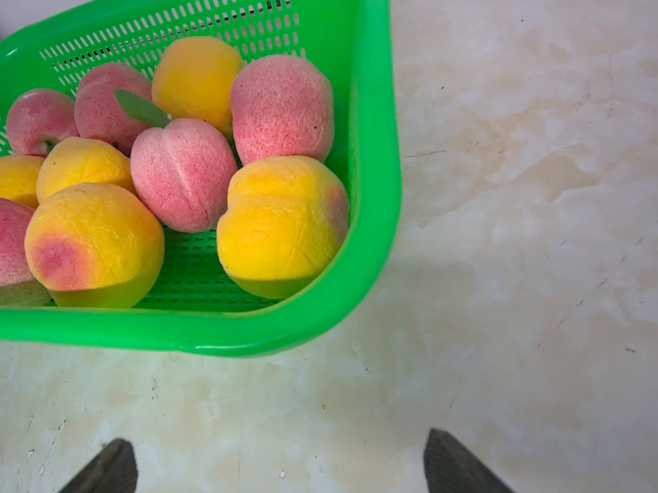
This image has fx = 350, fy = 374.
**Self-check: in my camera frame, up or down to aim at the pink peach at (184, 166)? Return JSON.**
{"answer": "up"}

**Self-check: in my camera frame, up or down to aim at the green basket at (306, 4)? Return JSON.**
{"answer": "up"}

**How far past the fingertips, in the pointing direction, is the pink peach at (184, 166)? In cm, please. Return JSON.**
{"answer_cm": 16.1}

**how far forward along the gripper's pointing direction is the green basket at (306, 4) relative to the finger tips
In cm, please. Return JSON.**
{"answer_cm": 24.5}

